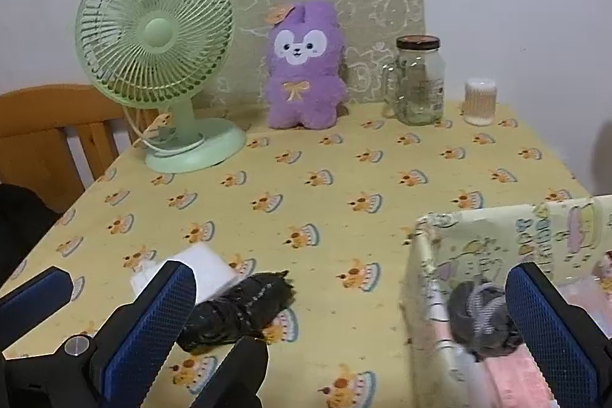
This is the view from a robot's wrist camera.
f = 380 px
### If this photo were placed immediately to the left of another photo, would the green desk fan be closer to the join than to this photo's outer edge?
no

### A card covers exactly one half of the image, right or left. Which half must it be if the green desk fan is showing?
right

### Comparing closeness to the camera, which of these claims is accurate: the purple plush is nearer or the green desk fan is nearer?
the green desk fan is nearer

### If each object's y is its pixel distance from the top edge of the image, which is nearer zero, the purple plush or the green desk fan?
the green desk fan

